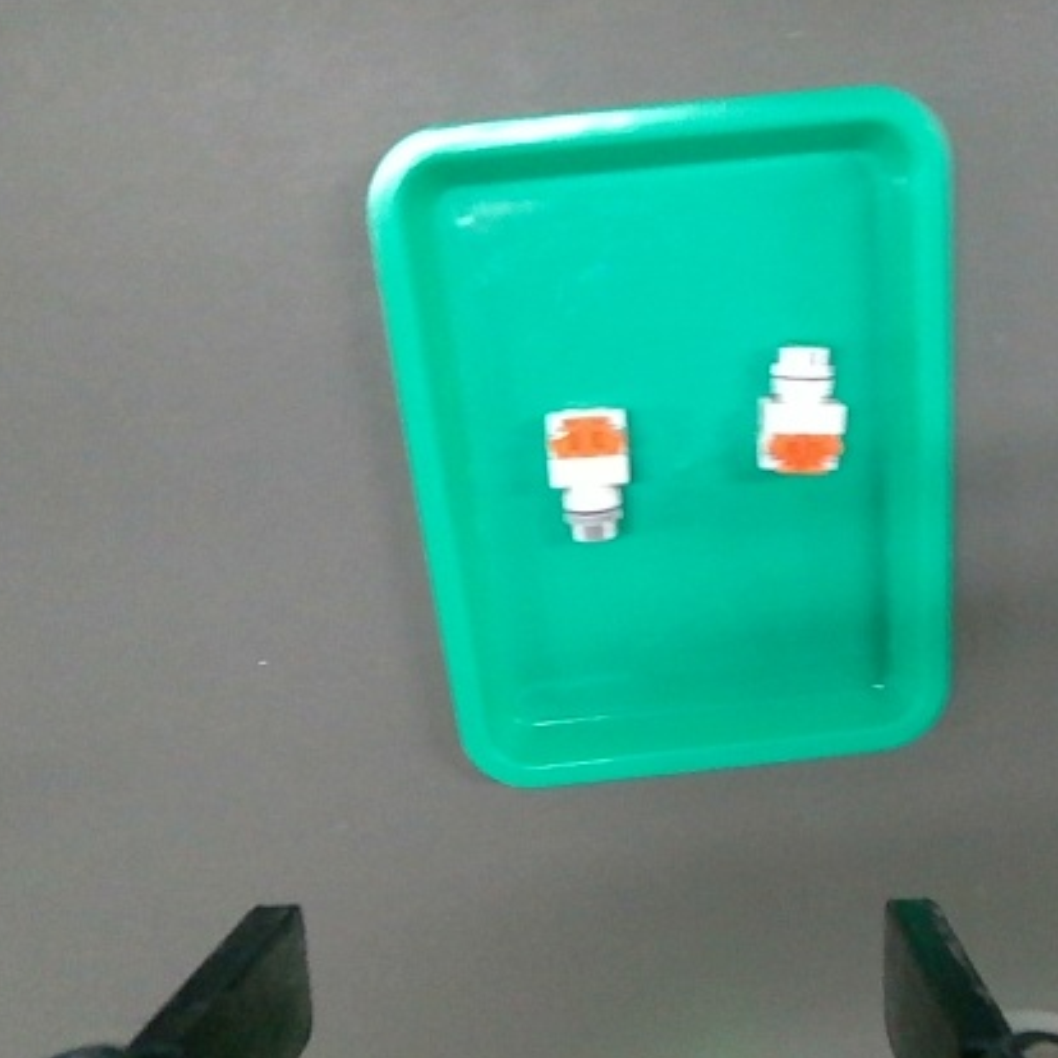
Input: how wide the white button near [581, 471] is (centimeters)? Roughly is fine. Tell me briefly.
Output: The white button near [581, 471] has a width of 4 cm.
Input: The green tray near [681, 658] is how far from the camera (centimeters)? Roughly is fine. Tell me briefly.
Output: The depth of the green tray near [681, 658] is 55 cm.
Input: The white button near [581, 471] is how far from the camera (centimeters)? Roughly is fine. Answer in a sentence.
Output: The camera sees the white button near [581, 471] at a depth of 49 cm.
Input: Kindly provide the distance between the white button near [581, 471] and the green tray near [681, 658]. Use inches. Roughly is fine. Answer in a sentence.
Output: A string stretched from the white button near [581, 471] to the green tray near [681, 658] would measure 5 in.
